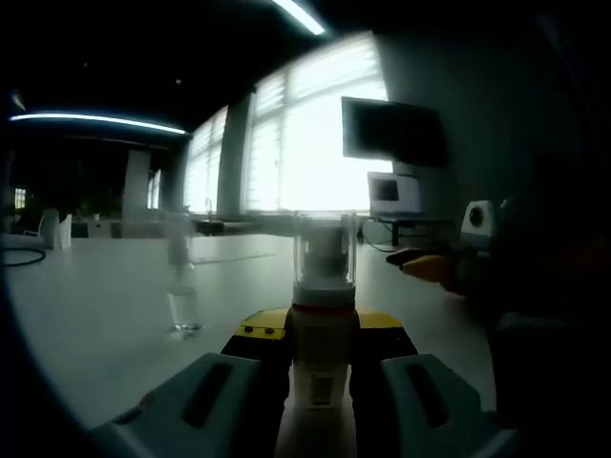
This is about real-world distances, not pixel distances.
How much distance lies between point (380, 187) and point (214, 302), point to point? 98.3 centimeters.
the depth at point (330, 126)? 163.6 centimeters.
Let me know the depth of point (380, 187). 103.4 centimeters.
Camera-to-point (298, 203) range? 182.9 centimeters.
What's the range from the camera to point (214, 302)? 24.6 centimeters.
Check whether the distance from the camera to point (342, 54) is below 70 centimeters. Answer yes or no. No.
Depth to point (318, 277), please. 9.0 centimeters.
